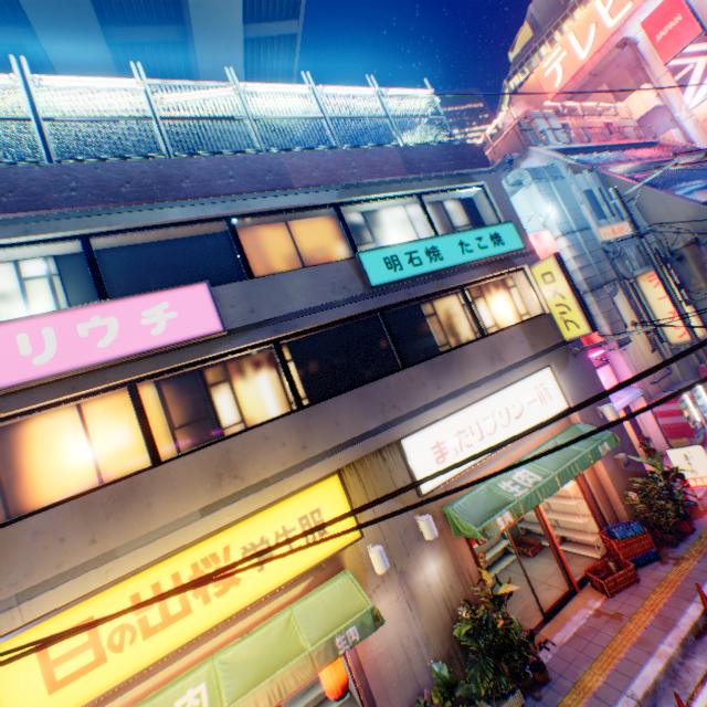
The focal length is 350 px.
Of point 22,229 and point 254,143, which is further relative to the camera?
point 254,143

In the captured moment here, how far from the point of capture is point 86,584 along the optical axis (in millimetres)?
5328

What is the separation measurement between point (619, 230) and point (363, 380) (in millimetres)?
15633

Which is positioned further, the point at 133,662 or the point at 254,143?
the point at 254,143

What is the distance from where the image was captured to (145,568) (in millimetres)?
5727

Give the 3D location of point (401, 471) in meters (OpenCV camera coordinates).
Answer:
(1.08, 2.65, 7.95)

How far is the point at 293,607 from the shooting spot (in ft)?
20.6

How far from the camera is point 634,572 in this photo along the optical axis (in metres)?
8.45

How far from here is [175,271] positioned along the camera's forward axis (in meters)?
7.71

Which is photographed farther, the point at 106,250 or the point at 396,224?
the point at 396,224

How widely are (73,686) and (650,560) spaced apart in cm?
1209

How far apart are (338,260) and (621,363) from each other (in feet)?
41.9

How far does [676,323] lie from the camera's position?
14781 mm

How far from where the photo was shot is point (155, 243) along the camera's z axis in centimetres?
772

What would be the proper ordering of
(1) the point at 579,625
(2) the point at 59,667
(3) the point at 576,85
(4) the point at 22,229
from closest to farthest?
(2) the point at 59,667 → (4) the point at 22,229 → (1) the point at 579,625 → (3) the point at 576,85

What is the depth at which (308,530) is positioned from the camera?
2387 mm

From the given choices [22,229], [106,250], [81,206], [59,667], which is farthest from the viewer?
[106,250]

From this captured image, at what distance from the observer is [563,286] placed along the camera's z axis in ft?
33.6

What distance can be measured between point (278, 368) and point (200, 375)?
1.62 meters

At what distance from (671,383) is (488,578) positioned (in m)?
13.4

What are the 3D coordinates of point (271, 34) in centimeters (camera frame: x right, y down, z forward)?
(-401, -1554, 1723)

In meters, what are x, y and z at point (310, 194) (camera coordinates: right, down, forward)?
(-1.05, -3.93, 8.77)

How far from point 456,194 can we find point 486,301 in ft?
12.0
